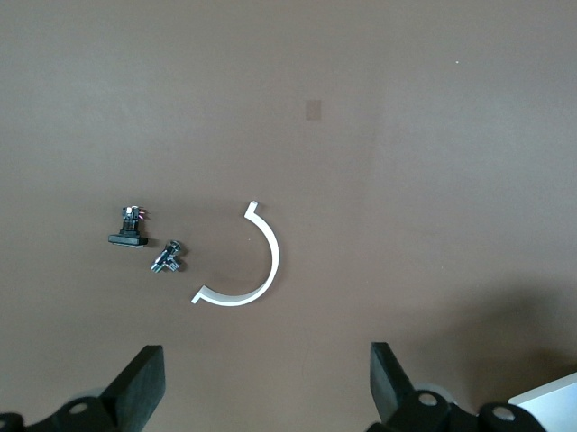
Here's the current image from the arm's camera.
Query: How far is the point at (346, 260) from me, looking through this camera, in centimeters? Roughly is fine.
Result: Approximately 55 centimeters
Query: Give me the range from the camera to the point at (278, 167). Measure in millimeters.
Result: Approximately 538 millimeters
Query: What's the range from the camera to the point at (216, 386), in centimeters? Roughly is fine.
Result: Approximately 61 centimeters
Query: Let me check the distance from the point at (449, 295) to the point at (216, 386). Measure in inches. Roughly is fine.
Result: Approximately 17 inches
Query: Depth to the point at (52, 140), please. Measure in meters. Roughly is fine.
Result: Approximately 0.56 meters
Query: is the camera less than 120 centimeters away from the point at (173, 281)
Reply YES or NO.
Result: YES
